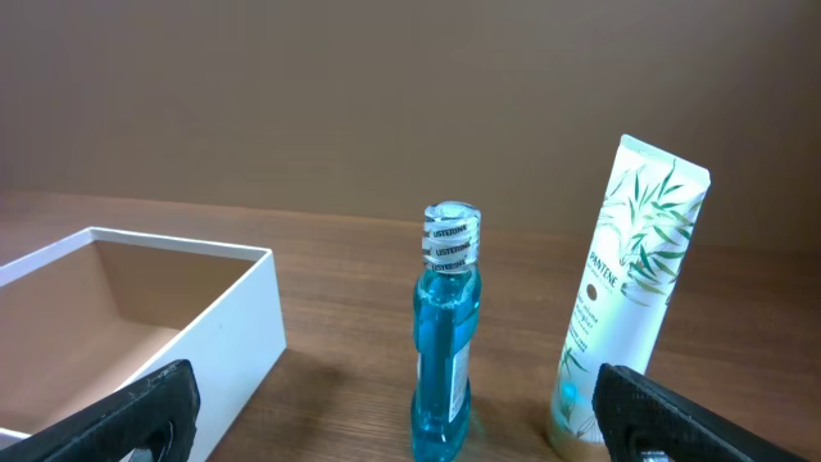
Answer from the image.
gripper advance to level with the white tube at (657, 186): 11.7 cm
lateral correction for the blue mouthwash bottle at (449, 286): right
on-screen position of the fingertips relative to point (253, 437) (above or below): above
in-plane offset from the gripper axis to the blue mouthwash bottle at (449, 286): 2.3 cm to the right; 5.1 cm down
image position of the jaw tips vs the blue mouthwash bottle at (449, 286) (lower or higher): lower
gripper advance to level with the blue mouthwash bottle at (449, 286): 12.1 cm
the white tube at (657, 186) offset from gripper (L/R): 11.9 cm to the right
